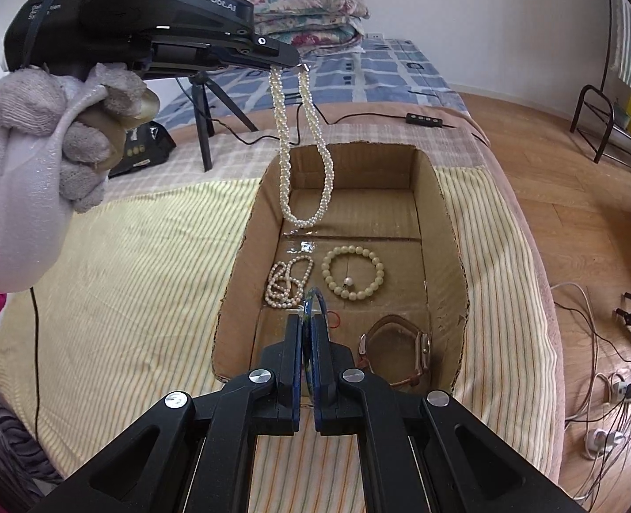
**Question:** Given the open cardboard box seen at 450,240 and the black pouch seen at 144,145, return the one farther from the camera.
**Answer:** The black pouch.

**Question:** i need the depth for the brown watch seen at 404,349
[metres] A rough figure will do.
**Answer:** 0.21 metres.

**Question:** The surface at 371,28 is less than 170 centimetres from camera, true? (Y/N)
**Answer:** Y.

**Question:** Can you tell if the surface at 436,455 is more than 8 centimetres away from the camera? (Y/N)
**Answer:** N.

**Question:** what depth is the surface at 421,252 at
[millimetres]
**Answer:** 262 millimetres.

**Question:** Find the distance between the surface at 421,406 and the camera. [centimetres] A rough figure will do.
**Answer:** 7 centimetres.

